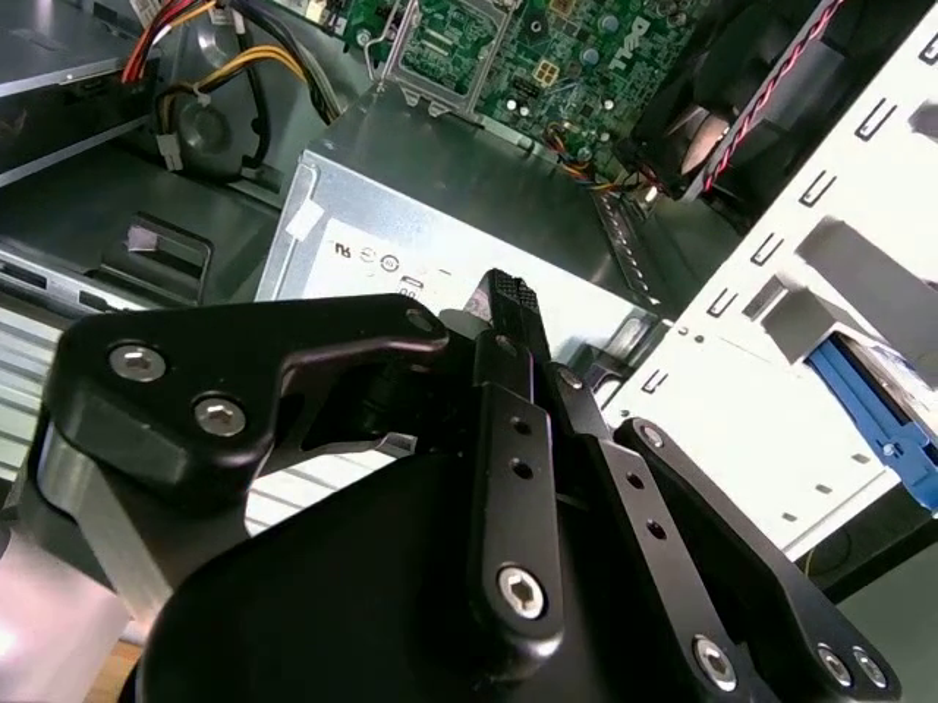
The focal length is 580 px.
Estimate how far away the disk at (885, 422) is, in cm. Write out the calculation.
Real size ≈ 2.3 cm
Edge pixels: (866, 438), (902, 409)
Size in pixels = sqrt((902 - 866)^2 + (438 - 409)^2) = 46 px
Depth = focal length * real size / size in pixels = 580 * 2.3 / 46 = 29.0 cm
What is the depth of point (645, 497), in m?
0.091
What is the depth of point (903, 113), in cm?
15.9
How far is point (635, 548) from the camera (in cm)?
7.8
